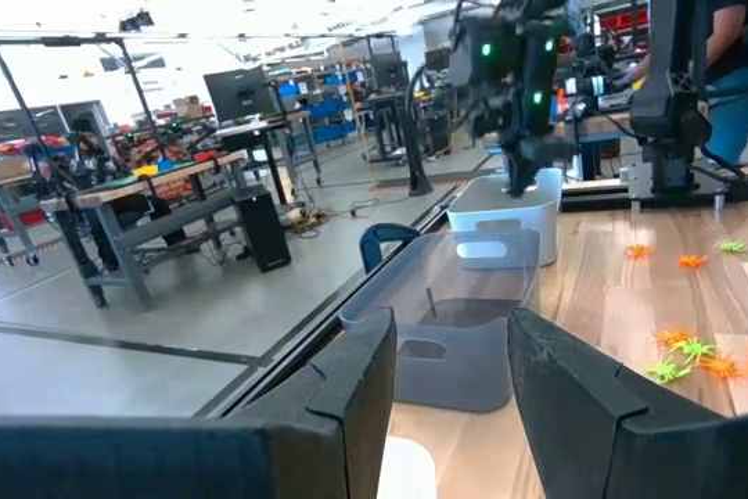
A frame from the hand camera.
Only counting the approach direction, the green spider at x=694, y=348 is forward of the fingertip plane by 22 centimeters.
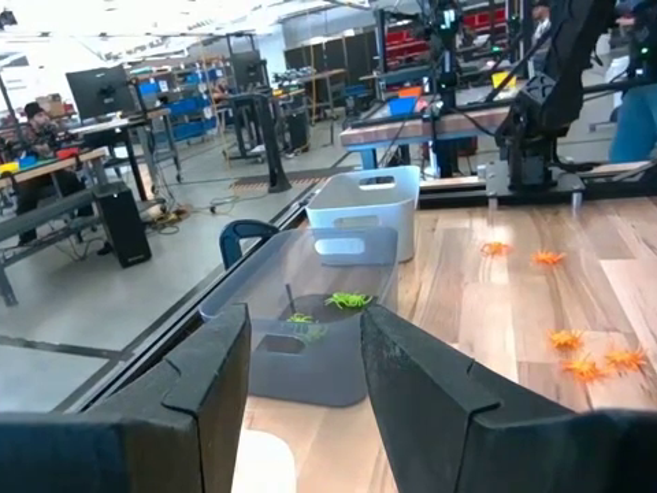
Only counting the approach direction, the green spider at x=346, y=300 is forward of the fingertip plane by 34 centimeters.
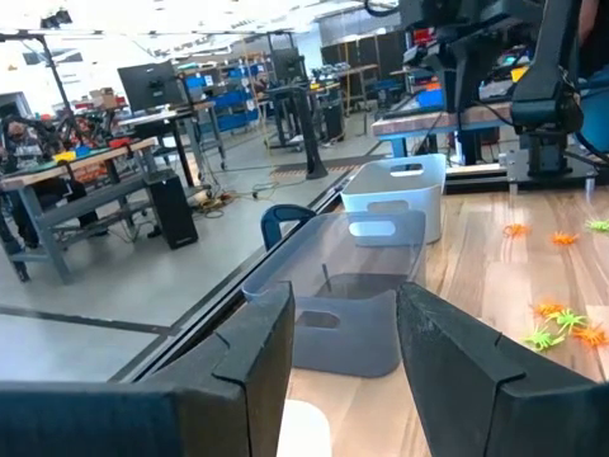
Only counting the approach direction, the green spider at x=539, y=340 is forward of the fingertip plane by 20 centimeters.
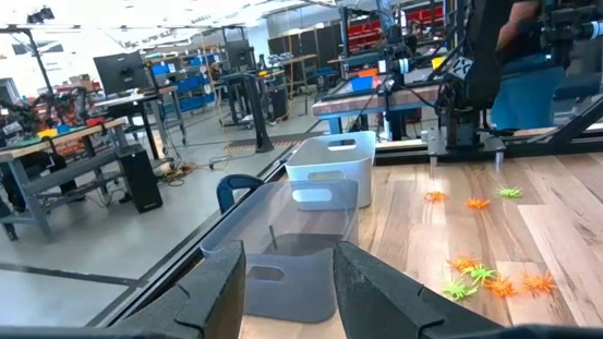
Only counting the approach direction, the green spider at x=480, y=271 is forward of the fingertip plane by 22 centimeters.
